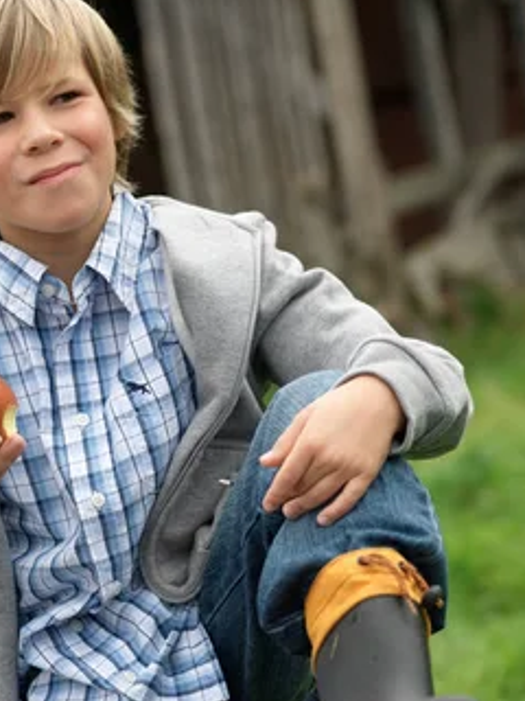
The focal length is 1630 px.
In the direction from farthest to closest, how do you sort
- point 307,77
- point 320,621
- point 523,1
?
1. point 523,1
2. point 307,77
3. point 320,621

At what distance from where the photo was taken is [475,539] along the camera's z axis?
4.76 m

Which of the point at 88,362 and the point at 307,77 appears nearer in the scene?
the point at 88,362

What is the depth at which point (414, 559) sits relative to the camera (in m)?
1.78

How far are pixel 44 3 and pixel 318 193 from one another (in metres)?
6.66

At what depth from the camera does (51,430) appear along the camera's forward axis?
2.06 m

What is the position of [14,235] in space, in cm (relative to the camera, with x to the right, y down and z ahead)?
(-32, -15, 211)

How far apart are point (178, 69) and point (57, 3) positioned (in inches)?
268

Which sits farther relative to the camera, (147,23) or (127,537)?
(147,23)

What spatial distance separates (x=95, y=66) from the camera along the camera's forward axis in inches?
82.5

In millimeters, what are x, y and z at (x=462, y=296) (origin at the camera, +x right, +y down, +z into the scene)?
(1135, -303, 9245)

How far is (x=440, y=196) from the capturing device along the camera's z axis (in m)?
10.0

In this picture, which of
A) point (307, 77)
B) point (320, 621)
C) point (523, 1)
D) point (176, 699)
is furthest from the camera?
point (523, 1)

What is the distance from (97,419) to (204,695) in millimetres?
370

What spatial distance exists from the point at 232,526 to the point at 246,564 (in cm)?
5

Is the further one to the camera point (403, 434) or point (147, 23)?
point (147, 23)

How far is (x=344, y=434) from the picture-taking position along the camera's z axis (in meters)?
1.75

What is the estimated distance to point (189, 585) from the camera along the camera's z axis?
2.05m

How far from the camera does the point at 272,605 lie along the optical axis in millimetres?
1779

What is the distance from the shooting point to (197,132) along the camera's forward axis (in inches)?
343

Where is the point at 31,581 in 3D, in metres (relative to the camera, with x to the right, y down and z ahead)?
(-0.29, 0.29, 2.06)

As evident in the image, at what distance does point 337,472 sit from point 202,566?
380mm

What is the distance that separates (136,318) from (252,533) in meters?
0.33
